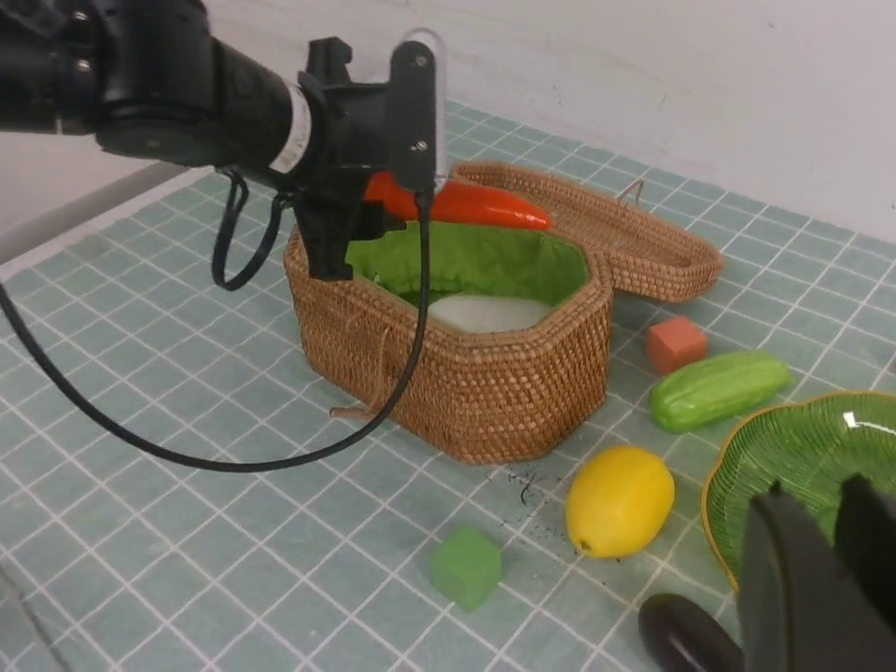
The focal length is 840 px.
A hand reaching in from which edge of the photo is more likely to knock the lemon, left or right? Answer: Right.
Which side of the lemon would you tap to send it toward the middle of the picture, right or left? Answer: Right.
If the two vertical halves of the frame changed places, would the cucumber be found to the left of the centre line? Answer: Yes.
